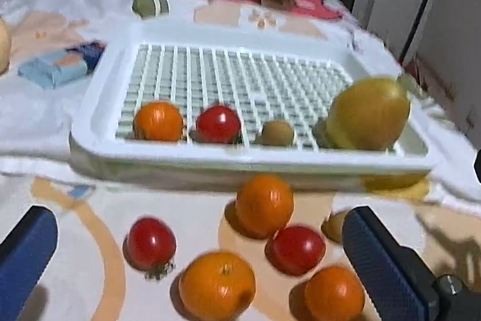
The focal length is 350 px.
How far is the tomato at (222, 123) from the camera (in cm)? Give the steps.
True size: about 3.5 cm
Edge pixels: (195, 123), (240, 123)
Size in pixels = 240 - 195 = 45 px
Depth = focal length * true size / size in pixels = 350 * 3.5 / 45 = 27.2 cm
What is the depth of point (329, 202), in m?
0.25
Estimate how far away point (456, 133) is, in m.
0.35
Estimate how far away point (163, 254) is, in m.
0.18
